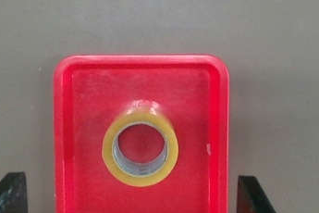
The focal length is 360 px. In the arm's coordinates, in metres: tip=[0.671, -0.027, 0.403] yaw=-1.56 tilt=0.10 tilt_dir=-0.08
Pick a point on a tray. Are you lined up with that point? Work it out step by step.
Tray: pixel (74, 107)
Going straight down, the gripper lands at: (147, 87)
Offset right in the image ≈ -0.117 m
Offset up in the image ≈ -0.032 m
Image right, in the arm's axes = (cos(yaw), sin(yaw)) = (cos(-1.56), sin(-1.56)) = (0.011, -1.000)
Image up, in the arm's axes = (-sin(yaw), cos(yaw)) = (1.000, 0.011)
Move = offset right · image right + offset up · image up = -0.117 · (0.011, -1.000) + (-0.032) · (1.000, 0.011) = (-0.033, 0.117) m
Target = tip + move = (0.671, -0.027) + (-0.033, 0.117) = (0.638, 0.090) m
Length of the move = √((-0.033)² + 0.117²) = 0.122 m
Lined up (within 0.02 m)? 0.122 ≥ 0.02, so no
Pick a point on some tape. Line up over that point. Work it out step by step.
Tape: pixel (141, 152)
Going straight down, the gripper lands at: (147, 87)
Offset right in the image ≈ -0.012 m
Offset up in the image ≈ -0.105 m
Image right, in the arm's axes = (cos(yaw), sin(yaw)) = (cos(-1.56), sin(-1.56)) = (0.011, -1.000)
Image up, in the arm's axes = (-sin(yaw), cos(yaw)) = (1.000, 0.011)
Move = offset right · image right + offset up · image up = -0.012 · (0.011, -1.000) + (-0.105) · (1.000, 0.011) = (-0.105, 0.011) m
Target = tip + move = (0.671, -0.027) + (-0.105, 0.011) = (0.566, -0.016) m
Length of the move = √((-0.105)² + 0.011²) = 0.106 m
Lined up to begin with (within 0.02 m)? 0.106 ≥ 0.02, so no
